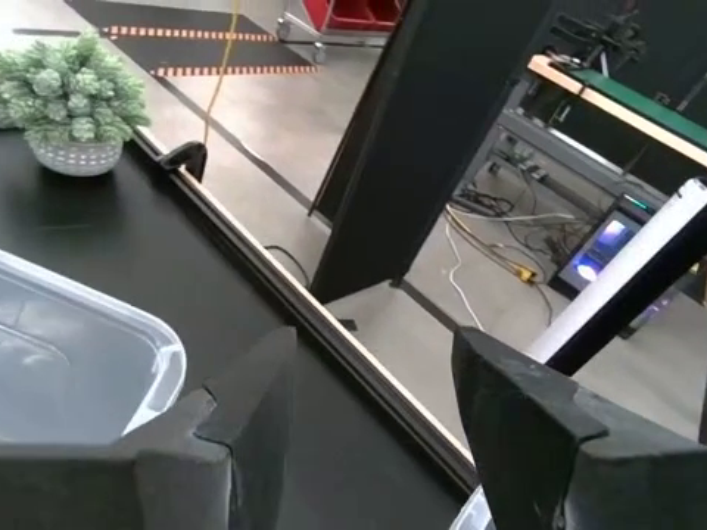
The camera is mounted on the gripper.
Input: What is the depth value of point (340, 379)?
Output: 472 mm, roughly.
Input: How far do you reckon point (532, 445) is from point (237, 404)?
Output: Around 44 mm.
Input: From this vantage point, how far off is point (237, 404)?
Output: About 70 mm.
